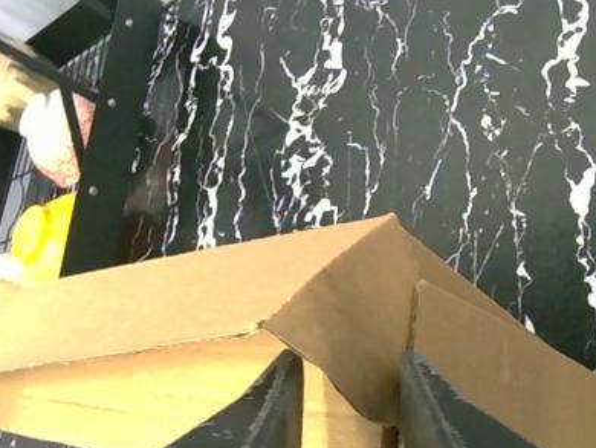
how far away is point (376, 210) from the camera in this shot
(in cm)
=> Point (376, 210) lies at roughly 41.2 centimeters from the camera.
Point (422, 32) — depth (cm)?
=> The camera is separated from point (422, 32) by 44.1 centimeters.
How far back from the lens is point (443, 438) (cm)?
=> Point (443, 438) has a depth from the camera of 8.7 centimeters.
